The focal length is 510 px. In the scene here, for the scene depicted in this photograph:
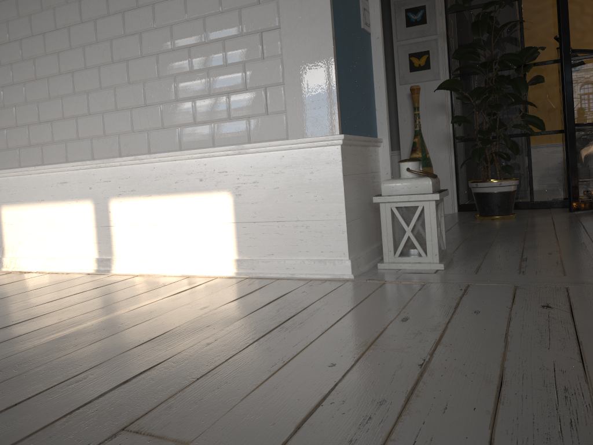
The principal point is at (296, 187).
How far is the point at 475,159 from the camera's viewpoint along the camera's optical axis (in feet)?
12.3

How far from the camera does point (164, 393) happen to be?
110 centimetres

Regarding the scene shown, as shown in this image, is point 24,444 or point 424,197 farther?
point 424,197

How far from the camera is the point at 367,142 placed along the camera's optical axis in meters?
2.41

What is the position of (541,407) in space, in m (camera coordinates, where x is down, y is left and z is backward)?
(0.40, -0.44, -0.92)

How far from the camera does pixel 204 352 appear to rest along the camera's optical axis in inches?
53.0

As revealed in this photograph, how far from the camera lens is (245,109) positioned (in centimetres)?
228

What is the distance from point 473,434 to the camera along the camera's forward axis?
2.77 feet

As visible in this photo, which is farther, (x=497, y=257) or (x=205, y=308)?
(x=497, y=257)

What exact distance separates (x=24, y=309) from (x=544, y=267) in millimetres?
2063

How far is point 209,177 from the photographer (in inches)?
94.8

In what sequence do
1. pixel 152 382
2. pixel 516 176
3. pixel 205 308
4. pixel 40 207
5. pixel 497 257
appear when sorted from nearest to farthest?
pixel 152 382, pixel 205 308, pixel 497 257, pixel 40 207, pixel 516 176

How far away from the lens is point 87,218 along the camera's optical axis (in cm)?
276

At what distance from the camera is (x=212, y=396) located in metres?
1.07

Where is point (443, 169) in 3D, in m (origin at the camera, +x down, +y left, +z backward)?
(-0.16, -1.29, -4.52)

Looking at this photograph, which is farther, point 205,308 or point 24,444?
point 205,308

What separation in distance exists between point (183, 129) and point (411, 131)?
270 cm

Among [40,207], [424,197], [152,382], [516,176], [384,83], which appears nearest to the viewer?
[152,382]

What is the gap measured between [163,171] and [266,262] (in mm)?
711

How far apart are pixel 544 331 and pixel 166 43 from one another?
1.99 metres

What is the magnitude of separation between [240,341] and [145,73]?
158 centimetres

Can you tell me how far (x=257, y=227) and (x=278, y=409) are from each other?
4.46 feet

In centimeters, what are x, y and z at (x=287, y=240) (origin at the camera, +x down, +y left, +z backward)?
(23, 4, -225)
